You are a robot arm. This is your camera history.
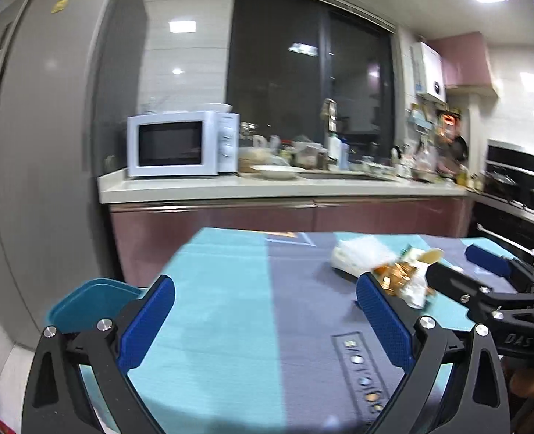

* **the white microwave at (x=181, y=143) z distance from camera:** 791 mm
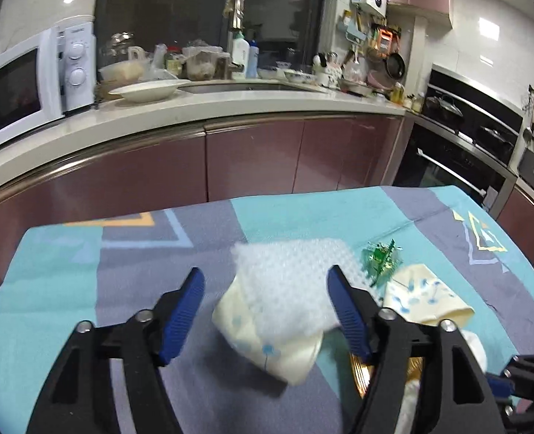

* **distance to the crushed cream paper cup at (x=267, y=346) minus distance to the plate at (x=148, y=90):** -306 mm
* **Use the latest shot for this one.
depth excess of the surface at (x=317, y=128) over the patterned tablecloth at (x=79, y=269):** 565 mm
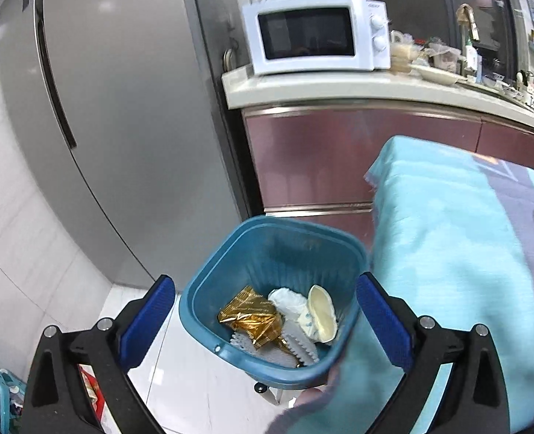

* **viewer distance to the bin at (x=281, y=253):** 335 mm
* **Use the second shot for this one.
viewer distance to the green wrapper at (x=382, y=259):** 212 mm
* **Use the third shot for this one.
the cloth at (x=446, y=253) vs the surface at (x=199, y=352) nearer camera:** the cloth at (x=446, y=253)
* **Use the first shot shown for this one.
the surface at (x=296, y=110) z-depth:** 1404 mm
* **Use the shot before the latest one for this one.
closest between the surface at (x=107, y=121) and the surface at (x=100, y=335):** the surface at (x=100, y=335)
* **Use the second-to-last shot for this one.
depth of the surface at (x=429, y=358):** 54 mm
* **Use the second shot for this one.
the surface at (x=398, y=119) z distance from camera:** 1285 mm
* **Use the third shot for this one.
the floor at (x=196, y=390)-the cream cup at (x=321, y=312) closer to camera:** the cream cup
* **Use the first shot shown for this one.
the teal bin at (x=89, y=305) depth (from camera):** 355 mm
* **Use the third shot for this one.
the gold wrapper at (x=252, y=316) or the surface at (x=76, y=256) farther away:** the surface at (x=76, y=256)
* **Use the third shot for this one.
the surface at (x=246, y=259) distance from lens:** 332 mm
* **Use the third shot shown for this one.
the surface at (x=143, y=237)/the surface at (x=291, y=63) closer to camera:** the surface at (x=291, y=63)
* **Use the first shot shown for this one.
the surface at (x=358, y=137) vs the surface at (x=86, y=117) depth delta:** 1214 mm
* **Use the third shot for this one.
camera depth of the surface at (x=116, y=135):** 461 mm
